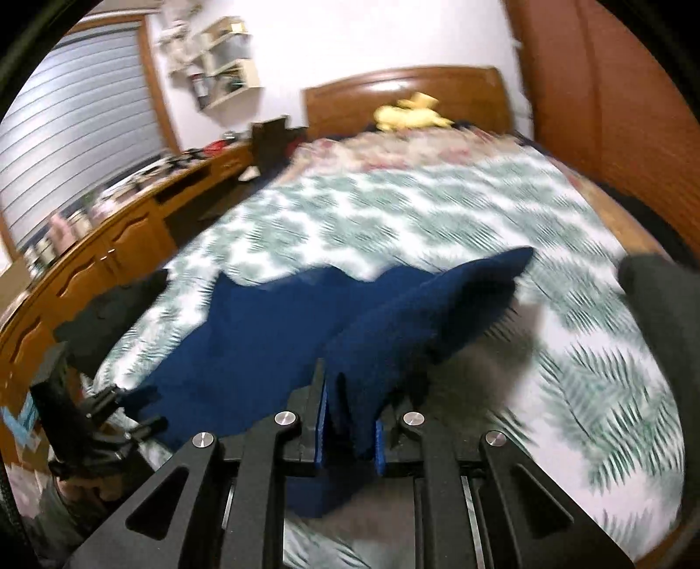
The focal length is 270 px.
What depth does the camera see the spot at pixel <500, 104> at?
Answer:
About 136.7cm.
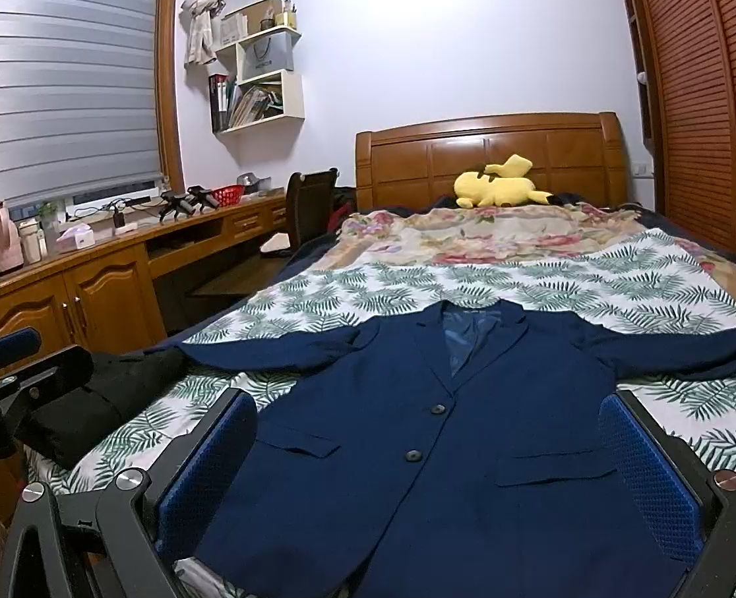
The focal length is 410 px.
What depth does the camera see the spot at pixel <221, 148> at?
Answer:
About 236.0cm.
